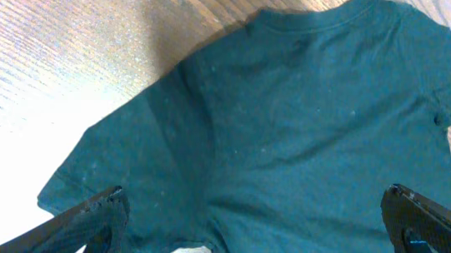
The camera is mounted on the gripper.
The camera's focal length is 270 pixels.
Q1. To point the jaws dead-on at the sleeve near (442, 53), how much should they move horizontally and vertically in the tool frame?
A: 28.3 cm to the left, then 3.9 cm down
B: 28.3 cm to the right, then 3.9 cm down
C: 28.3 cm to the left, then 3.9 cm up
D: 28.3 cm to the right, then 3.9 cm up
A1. B

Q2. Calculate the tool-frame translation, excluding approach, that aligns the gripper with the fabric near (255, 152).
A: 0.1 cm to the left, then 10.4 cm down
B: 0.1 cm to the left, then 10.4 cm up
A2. A

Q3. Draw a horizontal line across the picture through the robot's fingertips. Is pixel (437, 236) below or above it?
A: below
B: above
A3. A

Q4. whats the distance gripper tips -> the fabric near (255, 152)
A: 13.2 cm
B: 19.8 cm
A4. B

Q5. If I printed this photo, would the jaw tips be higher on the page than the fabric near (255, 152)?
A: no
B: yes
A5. A

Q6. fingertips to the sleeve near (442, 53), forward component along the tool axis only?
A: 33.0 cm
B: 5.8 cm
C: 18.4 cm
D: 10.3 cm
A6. A

